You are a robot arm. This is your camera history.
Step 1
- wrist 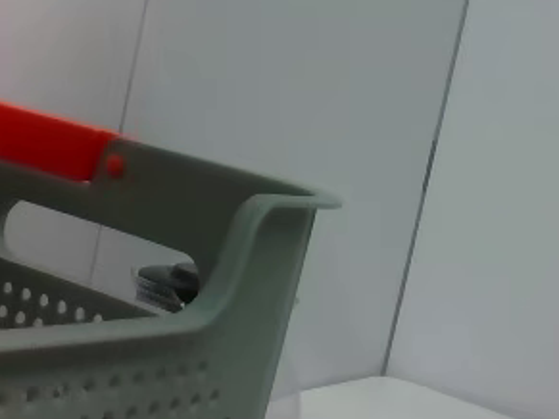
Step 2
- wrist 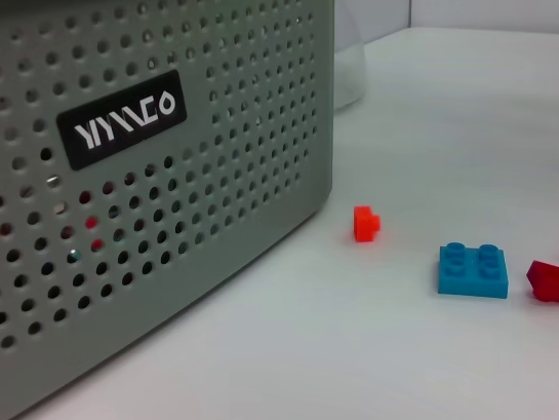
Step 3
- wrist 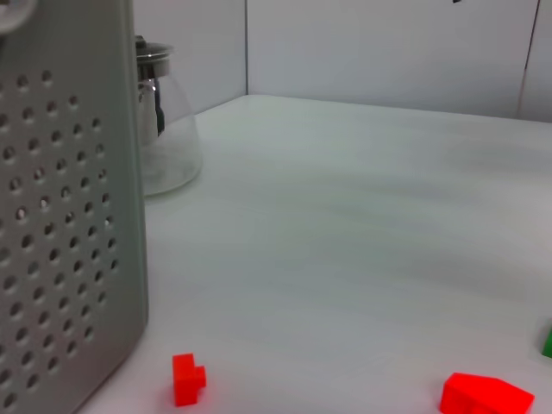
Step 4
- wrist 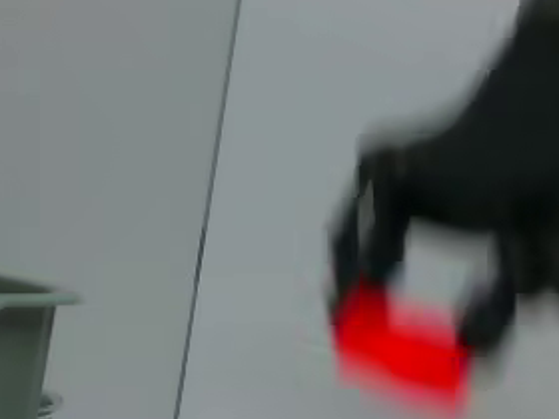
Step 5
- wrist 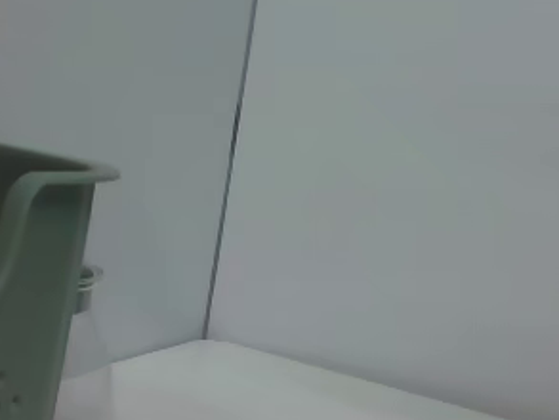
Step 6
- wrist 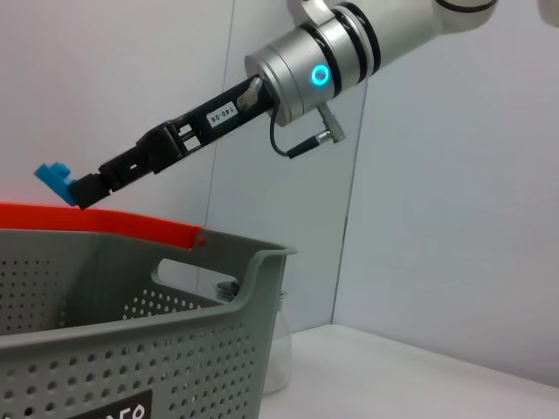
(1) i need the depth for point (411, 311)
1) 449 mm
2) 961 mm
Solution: 2)
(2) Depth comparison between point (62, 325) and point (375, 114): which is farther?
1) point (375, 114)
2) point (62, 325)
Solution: 1)
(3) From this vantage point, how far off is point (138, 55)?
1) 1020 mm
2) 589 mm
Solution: 2)
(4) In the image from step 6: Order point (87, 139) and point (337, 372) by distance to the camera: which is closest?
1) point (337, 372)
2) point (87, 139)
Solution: 2)
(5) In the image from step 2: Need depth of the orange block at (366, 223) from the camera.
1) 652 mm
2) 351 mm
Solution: 2)
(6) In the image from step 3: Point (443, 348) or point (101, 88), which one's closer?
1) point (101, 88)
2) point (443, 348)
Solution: 1)
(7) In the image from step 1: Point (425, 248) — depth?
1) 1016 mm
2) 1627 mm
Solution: 1)
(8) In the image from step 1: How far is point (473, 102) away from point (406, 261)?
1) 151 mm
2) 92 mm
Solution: 1)
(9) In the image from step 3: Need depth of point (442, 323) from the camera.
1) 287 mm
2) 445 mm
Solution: 1)
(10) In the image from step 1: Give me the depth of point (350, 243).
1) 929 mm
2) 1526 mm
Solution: 1)
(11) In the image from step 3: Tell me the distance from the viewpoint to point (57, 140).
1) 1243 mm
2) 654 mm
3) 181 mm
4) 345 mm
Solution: 3)
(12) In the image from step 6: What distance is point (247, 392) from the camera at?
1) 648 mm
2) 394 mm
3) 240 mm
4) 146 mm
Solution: 2)
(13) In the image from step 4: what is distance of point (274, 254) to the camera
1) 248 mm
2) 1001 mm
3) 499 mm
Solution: 2)
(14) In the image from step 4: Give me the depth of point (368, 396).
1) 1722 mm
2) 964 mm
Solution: 2)
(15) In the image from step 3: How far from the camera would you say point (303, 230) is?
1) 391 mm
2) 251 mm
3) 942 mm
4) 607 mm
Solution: 1)
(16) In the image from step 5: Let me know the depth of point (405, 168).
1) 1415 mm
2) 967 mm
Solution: 2)
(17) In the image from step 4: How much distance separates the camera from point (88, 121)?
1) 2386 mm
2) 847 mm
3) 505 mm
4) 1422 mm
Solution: 2)
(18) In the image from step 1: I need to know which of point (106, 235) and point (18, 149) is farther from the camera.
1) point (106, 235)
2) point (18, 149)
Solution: 1)
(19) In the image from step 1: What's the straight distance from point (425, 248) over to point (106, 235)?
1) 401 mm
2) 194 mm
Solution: 1)
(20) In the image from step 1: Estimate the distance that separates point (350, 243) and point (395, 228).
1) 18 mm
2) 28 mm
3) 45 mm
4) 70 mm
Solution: 4)
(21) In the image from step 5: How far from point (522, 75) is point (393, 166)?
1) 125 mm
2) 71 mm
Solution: 1)
